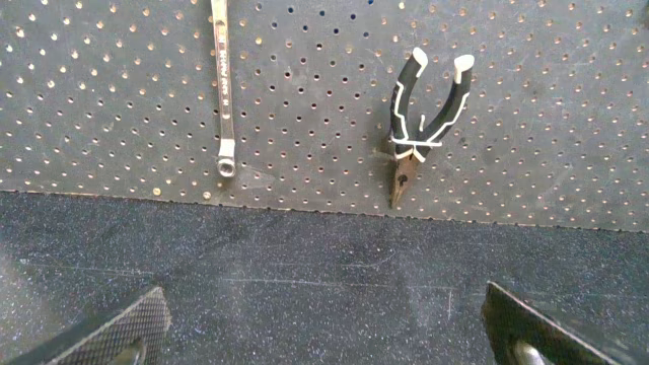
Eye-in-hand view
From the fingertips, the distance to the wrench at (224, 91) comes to 0.240 m.
